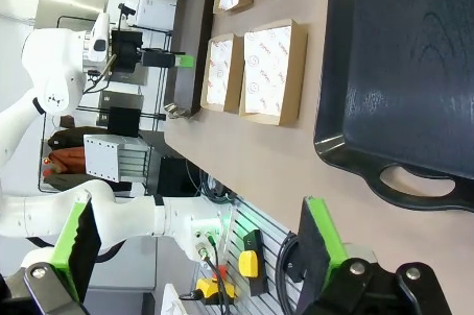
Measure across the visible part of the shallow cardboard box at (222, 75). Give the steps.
True span ≈ 14.6 cm
Opposite edges: (218, 111), (228, 34)
Span in the image = sqrt((228 - 218)^2 + (111 - 34)^2) = 78 px
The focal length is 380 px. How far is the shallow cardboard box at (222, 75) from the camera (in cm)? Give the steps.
Distance = focal length * true span / span in the image = 380 * 14.6 / 78 = 71.1 cm
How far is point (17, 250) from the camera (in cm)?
399.3
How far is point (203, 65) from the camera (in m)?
0.884
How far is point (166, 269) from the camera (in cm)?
411.5
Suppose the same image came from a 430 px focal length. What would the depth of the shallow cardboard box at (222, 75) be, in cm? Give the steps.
Distance = focal length * true span / span in the image = 430 * 14.6 / 78 = 80.5 cm
